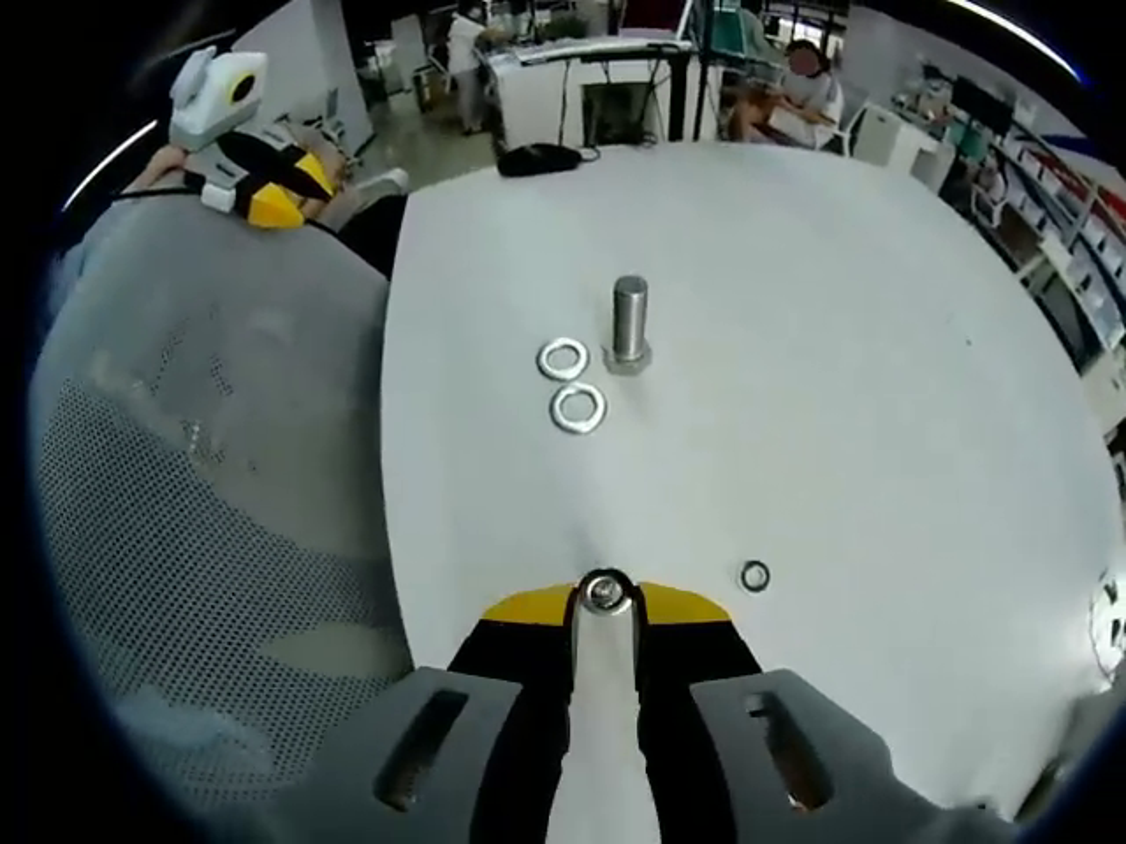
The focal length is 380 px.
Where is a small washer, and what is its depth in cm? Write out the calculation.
Position in the image: (560, 373)
Endpoints: (537, 359), (588, 359)
Apparent size = 588 - 537 = 51 px
True size ≈ 3.5 cm
Depth = focal length * true size / apparent size = 380 * 3.5 / 51 = 26.1 cm
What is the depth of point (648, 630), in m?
0.08
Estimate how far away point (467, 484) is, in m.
0.22
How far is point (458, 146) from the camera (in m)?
2.53
